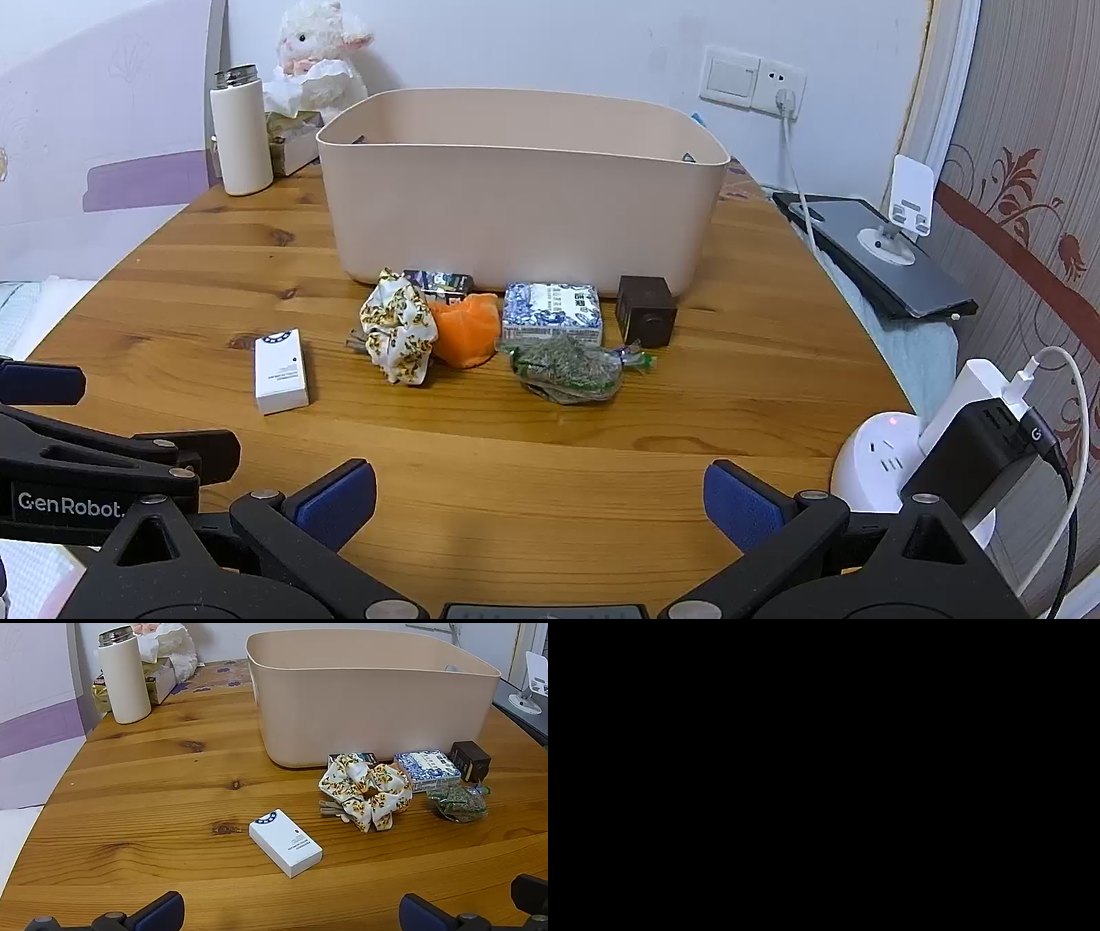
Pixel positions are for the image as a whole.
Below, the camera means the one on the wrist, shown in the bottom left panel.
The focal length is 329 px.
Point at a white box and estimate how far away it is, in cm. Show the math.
Location: (285, 841)
Opposite edges: (269, 857), (299, 828)
Span in pixels = √((299 − 269)² + (857 − 828)²) = 42 px
True span ≈ 3.4 cm
Distance from the camera = focal length × true span ÷ span in pixels = 329 × 3.4 ÷ 42 = 26.6 cm
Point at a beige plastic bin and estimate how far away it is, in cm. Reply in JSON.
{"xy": [369, 714], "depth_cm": 30.3}
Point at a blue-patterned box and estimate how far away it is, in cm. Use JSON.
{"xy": [427, 769], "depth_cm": 31.9}
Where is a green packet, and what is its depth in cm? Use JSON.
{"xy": [459, 802], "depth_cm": 27.4}
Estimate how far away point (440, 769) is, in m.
0.321
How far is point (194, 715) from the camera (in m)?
0.469
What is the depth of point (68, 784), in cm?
35.2
